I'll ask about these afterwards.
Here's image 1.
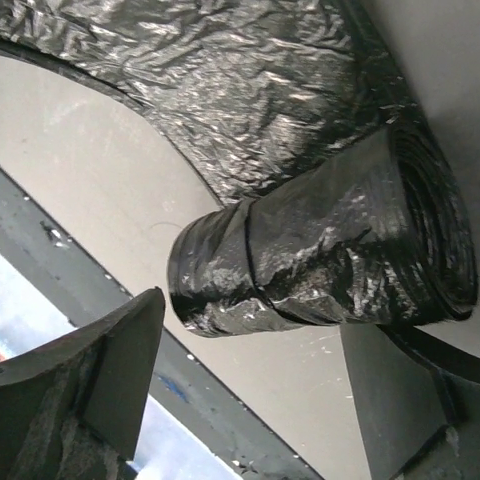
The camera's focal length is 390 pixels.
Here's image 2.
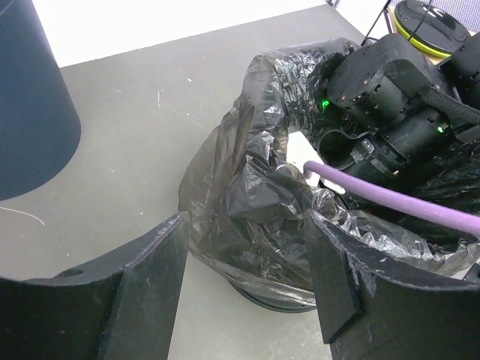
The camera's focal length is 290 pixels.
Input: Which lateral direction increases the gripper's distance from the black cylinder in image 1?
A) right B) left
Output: B)
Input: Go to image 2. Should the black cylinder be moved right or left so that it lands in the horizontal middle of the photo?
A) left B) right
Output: B)
